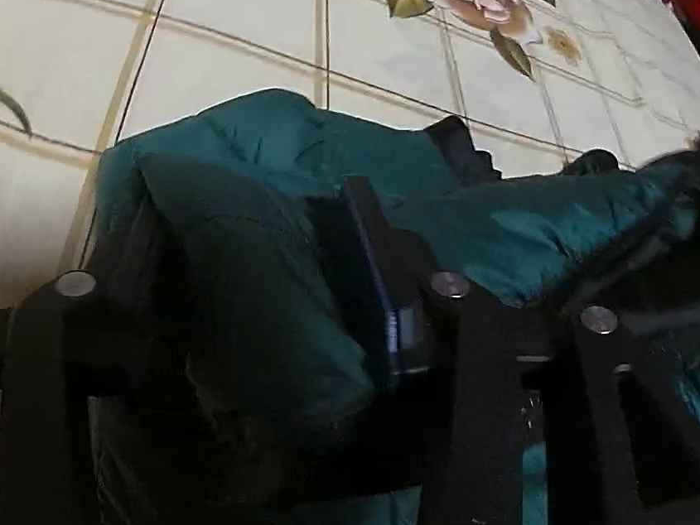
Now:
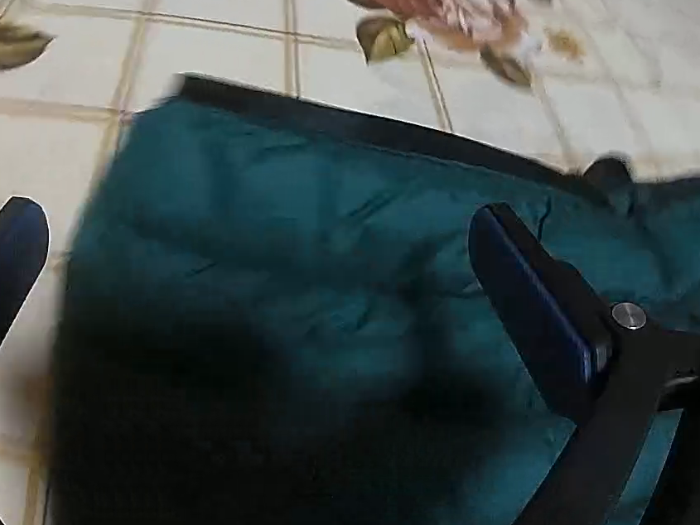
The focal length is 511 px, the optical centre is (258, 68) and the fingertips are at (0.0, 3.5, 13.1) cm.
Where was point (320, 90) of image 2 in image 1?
[346, 32]
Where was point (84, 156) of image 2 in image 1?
[112, 49]
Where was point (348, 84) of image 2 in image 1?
[372, 32]
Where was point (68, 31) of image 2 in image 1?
out of view
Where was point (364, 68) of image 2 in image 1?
[387, 20]
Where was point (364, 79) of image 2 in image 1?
[387, 30]
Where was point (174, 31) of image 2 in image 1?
out of view
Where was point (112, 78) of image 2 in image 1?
out of view
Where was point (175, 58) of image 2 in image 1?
out of view
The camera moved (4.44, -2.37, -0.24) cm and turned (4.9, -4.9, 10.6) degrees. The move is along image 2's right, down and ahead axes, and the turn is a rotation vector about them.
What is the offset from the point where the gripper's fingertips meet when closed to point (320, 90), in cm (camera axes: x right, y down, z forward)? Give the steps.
Match in image 1: (346, 32)
Lens distortion: small
Without the rotation = (346, 32) rotated by (-4.9, 4.9, -10.6) degrees = (387, 55)
Shift in x = 387 − 320 = 67 px
Pixels from centre = 387 − 258 = 129 px
Depth = (focal length × move right − pixels from centre × move ahead) ÷ shift = (511 × 4.44 − 129 × (-0.24)) ÷ 67 = (2268.84 − (-30.96)) ÷ 67 = 2299.8 ÷ 67 = 34.3 cm
Right of the camera = (x − centre x) × depth ÷ focal length = (320 − 258) × 34.3 ÷ 511 = 4.2 cm
Down from the camera = (y − centre y) × depth ÷ focal length = (90 − 68) × 34.3 ÷ 511 = 1.5 cm
From the fingertips = (right, down, depth) − fingertips = (4.2, 1.5, 34.3) − (0.0, 3.5, 13.1) = (4.2, -2.0, 21.2) cm
Between the fingers? no
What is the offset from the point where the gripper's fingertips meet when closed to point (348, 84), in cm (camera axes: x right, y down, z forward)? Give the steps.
Match in image 1: (372, 32)
Lens distortion: small
Without the rotation = (372, 32) rotated by (-4.9, 4.9, -10.6) degrees = (413, 50)
Shift in x = 413 − 348 = 65 px
Pixels from centre = 413 − 258 = 155 px
Depth = (focal length × move right − pixels from centre × move ahead) ÷ shift = (511 × 4.44 − 155 × (-0.24)) ÷ 65 = (2268.84 − (-37.2)) ÷ 65 = 2306.04 ÷ 65 = 35.5 cm
Right of the camera = (x − centre x) × depth ÷ focal length = (348 − 258) × 35.5 ÷ 511 = 6.3 cm
Down from the camera = (y − centre y) × depth ÷ focal length = (84 − 68) × 35.5 ÷ 511 = 1.1 cm
From the fingertips = (right, down, depth) − fingertips = (6.3, 1.1, 35.5) − (0.0, 3.5, 13.1) = (6.3, -2.4, 22.4) cm
Between the fingers? no
